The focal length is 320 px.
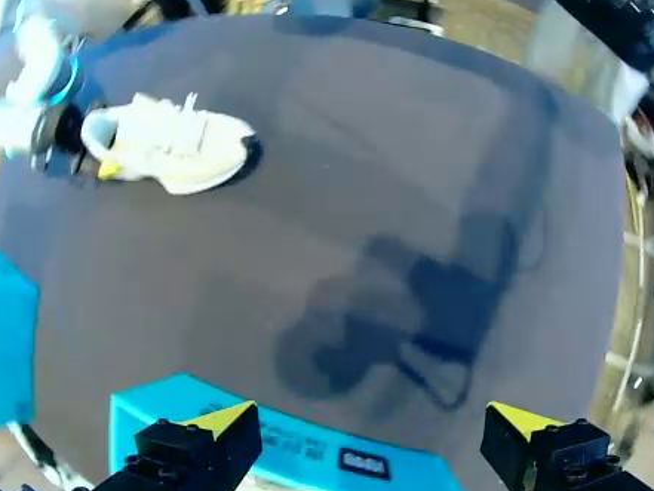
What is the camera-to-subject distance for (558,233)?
1.175ft

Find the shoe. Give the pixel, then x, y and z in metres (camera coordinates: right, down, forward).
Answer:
(177, 146), at (-0.188, -0.127, 0.347)

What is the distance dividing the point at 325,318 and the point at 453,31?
178.1 cm

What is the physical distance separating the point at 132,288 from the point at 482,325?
0.491 m

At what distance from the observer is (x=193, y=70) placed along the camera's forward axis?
48.0 cm

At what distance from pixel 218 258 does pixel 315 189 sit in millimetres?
153

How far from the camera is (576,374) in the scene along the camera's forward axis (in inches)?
12.31

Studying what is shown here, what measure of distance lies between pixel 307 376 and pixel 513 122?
1.552 ft

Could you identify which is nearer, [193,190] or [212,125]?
[212,125]

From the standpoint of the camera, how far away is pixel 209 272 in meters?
0.393

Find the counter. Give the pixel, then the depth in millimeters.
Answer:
[408,193], 389 millimeters

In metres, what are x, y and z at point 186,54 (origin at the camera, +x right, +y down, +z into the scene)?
(-0.292, -0.386, 0.495)

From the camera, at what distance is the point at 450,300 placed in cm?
35.6

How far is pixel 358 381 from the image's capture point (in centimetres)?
34.7

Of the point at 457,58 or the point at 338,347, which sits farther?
the point at 457,58

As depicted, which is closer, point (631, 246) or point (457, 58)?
point (457, 58)

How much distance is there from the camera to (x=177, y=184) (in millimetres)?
397

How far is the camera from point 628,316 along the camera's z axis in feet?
3.198

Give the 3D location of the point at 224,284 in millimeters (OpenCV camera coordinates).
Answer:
(-133, 46, 388)
